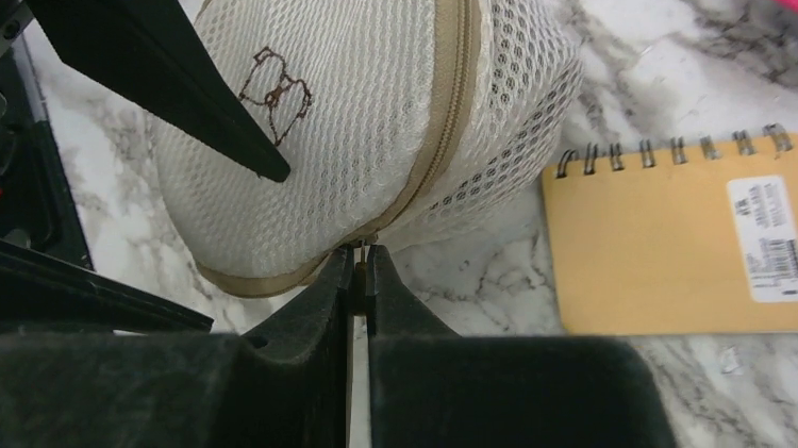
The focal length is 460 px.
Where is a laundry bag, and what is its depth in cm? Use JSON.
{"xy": [394, 53], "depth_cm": 12.9}
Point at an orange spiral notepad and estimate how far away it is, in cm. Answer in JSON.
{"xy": [691, 235], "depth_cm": 19.3}
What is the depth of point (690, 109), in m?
0.216
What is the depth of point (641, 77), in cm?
22.7
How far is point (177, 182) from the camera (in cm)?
16.8
